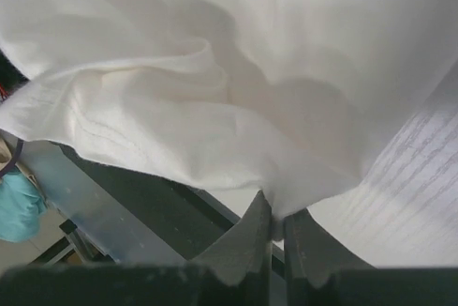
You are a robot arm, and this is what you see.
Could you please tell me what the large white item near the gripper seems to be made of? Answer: Soft fabric
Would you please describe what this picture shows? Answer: A dark gripper pinches a piece of white cloth above a pale, lightly textured surface, with a grey metal-looking edge and a bit of turquoise material off to the left.
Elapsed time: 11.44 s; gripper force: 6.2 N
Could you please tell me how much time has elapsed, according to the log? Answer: 11.44 s
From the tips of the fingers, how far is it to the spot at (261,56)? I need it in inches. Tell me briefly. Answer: roughly 2.3 inches
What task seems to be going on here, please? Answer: The gripper seems to be picking up or handling a white cloth.
